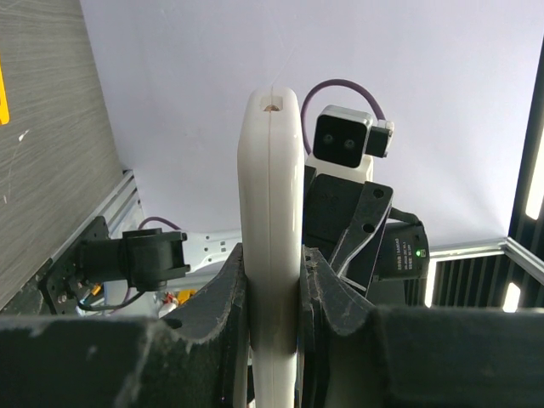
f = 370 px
From the viewpoint of this photo, pixel (35, 132) is 479mm away.
From the lens, pixel (243, 274) is about 110mm away.
Pixel (22, 216) lies at a distance from pixel (232, 226) of about 491mm.
